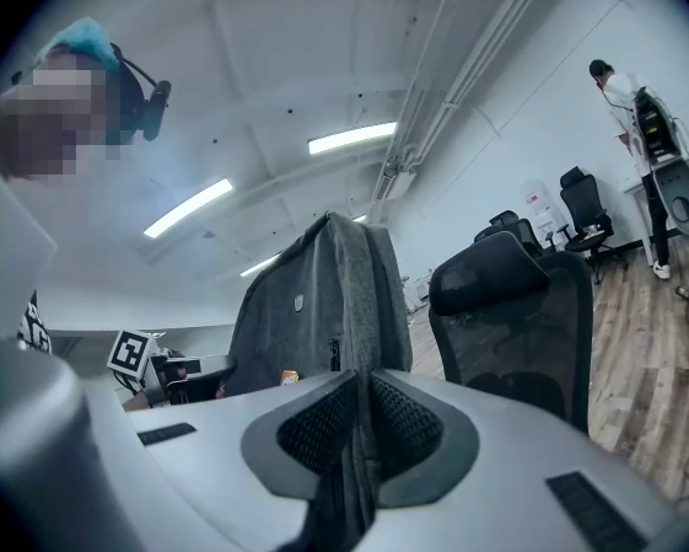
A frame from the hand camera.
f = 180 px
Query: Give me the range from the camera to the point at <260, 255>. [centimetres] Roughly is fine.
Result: Estimated at 509 cm.
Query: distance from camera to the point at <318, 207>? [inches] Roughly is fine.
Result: Somewhere near 175 in.
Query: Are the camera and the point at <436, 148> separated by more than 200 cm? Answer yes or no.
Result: Yes.
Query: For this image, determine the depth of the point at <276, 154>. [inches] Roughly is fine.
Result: The depth is 103 in.
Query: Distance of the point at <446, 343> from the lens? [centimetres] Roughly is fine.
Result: 58 cm.
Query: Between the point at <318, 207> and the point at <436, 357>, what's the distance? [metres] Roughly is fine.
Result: I'd say 4.05 m.
